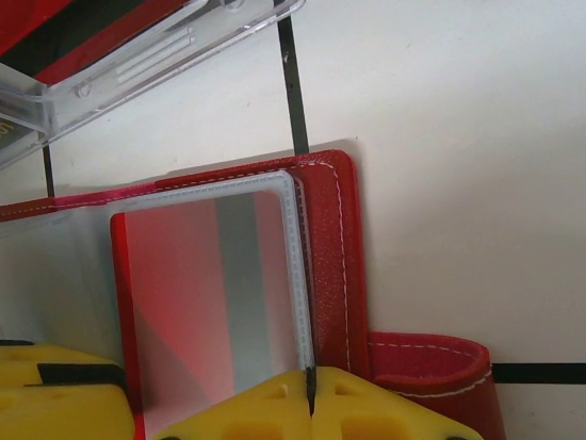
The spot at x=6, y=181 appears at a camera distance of 16 cm.
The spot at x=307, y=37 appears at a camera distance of 10 cm.
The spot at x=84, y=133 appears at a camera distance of 14 cm.
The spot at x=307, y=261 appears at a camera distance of 10 cm.
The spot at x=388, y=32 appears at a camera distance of 9 cm.
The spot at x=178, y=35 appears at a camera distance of 12 cm.
